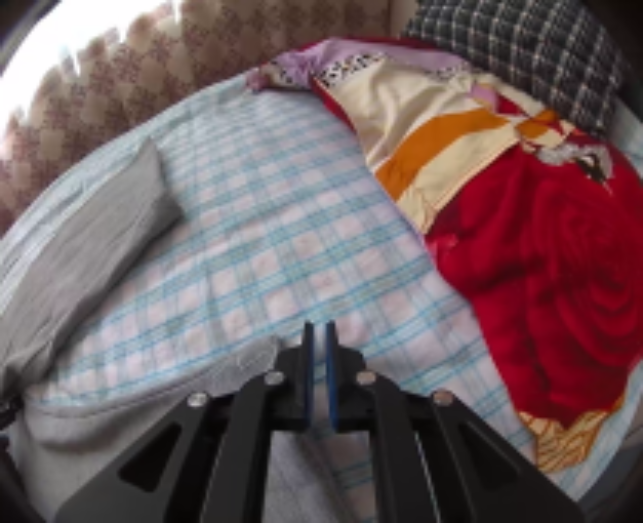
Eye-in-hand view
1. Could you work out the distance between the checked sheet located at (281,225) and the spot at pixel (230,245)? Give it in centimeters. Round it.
4cm
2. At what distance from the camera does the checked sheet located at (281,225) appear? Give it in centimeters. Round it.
19cm
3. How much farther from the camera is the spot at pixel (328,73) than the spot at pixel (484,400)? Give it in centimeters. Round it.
11cm
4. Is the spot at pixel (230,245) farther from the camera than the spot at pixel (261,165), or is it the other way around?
the spot at pixel (261,165)
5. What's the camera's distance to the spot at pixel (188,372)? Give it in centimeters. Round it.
14cm
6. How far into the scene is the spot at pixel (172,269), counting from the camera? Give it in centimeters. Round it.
18cm
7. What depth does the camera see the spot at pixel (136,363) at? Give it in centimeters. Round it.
14cm
